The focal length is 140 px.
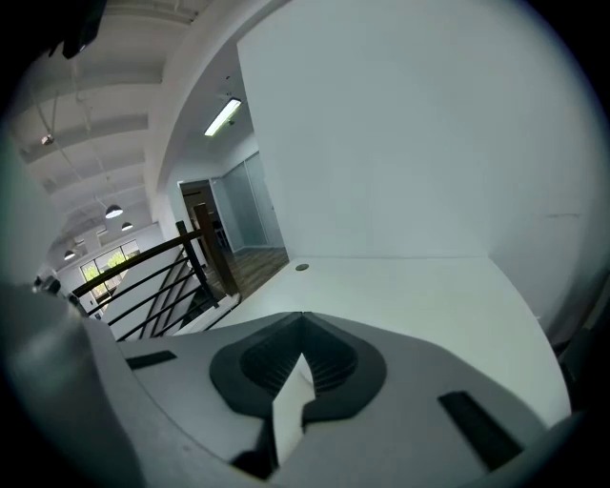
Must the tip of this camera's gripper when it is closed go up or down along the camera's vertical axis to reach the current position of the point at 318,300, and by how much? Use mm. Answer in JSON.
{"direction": "down", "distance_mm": 127}

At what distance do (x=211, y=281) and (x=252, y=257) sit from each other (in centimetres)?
127.9

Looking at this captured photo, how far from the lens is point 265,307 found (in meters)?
0.43

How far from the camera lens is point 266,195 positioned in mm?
3664

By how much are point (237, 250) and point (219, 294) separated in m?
2.83

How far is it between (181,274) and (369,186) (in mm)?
3582

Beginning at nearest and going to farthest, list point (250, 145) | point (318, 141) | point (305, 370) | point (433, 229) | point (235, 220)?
point (305, 370), point (433, 229), point (318, 141), point (250, 145), point (235, 220)

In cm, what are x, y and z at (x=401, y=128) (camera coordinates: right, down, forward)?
(31.6, -36.3, 33.3)

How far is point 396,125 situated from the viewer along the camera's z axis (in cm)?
33.8

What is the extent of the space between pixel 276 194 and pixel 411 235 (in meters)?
0.62

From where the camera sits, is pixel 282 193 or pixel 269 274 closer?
pixel 282 193

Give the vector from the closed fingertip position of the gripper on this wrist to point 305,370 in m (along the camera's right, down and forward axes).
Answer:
(0.012, 0.212, 0.130)

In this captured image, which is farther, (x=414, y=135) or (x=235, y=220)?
(x=235, y=220)

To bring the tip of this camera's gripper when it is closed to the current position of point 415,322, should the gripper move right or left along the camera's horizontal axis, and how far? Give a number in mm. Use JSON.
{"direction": "right", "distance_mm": 260}

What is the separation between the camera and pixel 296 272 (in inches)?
24.21

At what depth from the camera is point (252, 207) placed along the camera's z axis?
162.76 inches

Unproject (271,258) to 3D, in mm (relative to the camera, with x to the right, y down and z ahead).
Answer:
(-793, 431, 3531)

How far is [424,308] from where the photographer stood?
0.27m

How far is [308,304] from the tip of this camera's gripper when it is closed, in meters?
0.33

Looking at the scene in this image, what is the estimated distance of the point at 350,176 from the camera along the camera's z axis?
489 millimetres

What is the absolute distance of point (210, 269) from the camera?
3828mm

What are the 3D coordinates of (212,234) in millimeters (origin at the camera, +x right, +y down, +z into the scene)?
(-1110, -82, 1589)

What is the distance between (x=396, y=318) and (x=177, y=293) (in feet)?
11.54

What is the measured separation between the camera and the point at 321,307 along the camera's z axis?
0.39 meters

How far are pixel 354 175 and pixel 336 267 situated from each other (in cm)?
35.8

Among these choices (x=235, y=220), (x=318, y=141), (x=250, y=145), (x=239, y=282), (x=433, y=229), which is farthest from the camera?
(x=235, y=220)

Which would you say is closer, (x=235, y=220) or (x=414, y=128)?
(x=414, y=128)
